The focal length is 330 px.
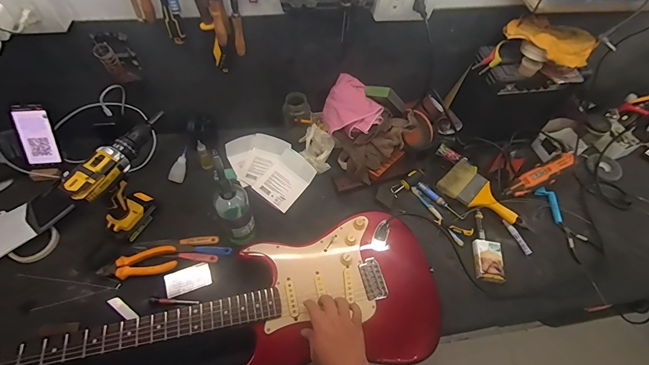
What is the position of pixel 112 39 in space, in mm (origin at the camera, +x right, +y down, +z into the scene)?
(-410, -277, 644)

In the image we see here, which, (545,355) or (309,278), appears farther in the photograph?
(545,355)

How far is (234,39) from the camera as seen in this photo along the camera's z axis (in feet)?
2.238

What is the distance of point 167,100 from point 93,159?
251mm

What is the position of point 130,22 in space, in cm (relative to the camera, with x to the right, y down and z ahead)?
(-36.6, -30.1, 62.8)

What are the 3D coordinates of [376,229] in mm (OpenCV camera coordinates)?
(115, 105, 739)

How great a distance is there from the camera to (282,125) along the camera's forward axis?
90.7 cm

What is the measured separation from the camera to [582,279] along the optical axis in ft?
2.490

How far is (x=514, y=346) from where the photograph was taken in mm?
1334

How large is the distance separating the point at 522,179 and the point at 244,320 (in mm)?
742

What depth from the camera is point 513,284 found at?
0.736m

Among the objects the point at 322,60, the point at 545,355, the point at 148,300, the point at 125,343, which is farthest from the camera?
the point at 545,355

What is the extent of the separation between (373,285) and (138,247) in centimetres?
50.3

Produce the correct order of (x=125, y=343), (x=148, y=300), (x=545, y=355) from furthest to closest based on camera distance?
(x=545, y=355)
(x=148, y=300)
(x=125, y=343)

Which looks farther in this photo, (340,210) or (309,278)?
(340,210)

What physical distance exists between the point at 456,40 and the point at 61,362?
3.330 ft

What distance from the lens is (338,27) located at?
71.5 cm

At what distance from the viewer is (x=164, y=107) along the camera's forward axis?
80.4 cm

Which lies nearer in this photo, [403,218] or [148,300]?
[148,300]

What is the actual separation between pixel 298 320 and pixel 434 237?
1.233ft

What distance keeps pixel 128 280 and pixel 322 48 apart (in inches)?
25.38

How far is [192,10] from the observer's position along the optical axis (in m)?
0.664

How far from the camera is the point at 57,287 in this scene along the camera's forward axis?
2.176ft
